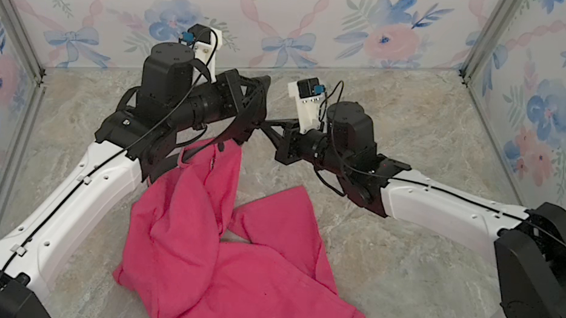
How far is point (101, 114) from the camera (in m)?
1.13
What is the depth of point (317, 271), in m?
0.87
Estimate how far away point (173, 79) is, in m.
0.57
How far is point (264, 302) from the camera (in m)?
0.84
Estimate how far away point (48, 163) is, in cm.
104.7
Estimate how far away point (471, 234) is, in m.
0.52
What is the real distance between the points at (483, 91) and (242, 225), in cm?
77.7
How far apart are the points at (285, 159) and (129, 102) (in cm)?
30.0
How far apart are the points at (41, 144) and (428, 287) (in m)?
0.90
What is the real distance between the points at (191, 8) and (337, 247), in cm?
64.9
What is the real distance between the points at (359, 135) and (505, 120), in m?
0.67
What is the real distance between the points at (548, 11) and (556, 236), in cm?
70.6
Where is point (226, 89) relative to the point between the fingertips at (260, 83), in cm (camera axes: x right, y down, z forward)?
-5.6, 1.6, -9.0
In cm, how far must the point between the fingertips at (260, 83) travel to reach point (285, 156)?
13.5
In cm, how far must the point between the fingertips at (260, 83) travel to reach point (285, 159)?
13.9
